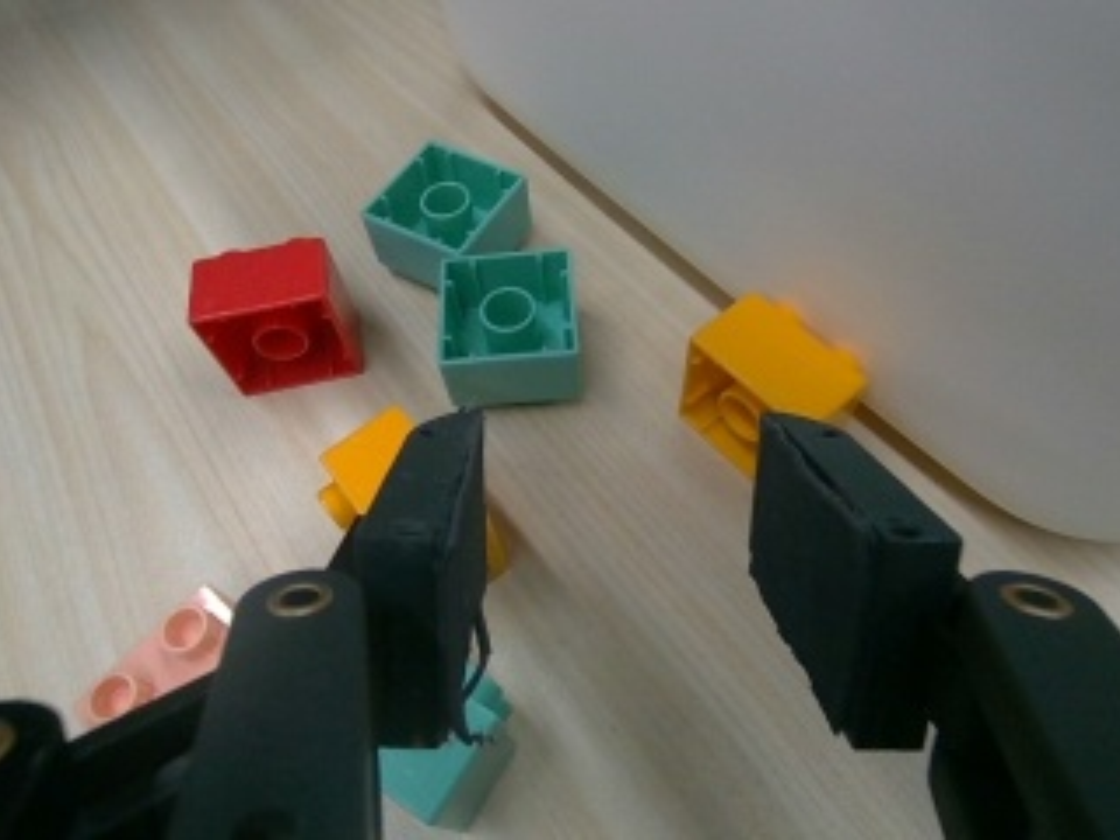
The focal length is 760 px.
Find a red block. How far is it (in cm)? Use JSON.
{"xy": [278, 313], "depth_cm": 17.7}
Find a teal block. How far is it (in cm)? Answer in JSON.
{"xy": [449, 768], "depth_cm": 11.9}
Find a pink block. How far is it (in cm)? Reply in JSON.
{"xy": [166, 649], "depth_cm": 13.9}
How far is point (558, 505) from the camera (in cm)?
17.4
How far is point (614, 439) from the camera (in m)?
0.182
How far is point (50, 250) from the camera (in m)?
0.227
